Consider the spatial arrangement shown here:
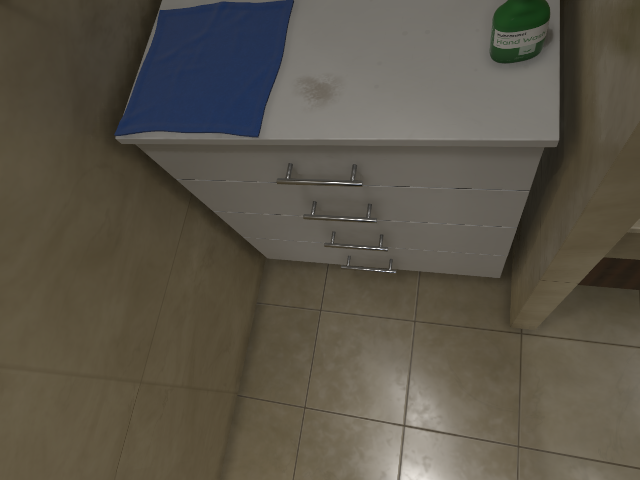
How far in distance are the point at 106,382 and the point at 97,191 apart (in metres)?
0.39

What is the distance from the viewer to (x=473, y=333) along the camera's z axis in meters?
1.43

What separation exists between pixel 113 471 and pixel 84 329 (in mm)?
340

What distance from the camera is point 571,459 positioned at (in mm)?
1257

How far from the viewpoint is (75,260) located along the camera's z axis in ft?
2.84

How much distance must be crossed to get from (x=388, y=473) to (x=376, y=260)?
0.62 metres

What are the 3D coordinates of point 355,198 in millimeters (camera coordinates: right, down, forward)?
(77, -90, 1018)

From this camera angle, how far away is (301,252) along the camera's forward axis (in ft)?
4.86

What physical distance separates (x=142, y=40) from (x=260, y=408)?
1116mm

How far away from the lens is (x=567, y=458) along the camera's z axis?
1.26m

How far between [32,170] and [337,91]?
523mm

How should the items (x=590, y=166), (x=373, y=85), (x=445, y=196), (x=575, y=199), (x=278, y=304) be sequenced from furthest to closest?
(x=278, y=304)
(x=445, y=196)
(x=373, y=85)
(x=575, y=199)
(x=590, y=166)

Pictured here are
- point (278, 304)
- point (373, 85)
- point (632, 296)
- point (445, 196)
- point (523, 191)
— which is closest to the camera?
point (373, 85)

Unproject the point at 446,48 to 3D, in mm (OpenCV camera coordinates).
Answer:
(211, -319, 781)

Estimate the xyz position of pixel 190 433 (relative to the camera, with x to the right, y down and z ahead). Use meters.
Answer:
(-0.356, 0.532, 1.289)

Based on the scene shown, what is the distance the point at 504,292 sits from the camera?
1.45 metres

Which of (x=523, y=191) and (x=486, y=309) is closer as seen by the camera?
(x=523, y=191)

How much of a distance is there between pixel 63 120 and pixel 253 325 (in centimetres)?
97.3

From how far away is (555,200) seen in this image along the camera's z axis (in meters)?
0.82

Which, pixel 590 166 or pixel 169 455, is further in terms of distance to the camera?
pixel 169 455

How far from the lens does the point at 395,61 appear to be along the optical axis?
0.80 metres

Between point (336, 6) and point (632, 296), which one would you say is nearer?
point (336, 6)

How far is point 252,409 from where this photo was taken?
1.52 meters
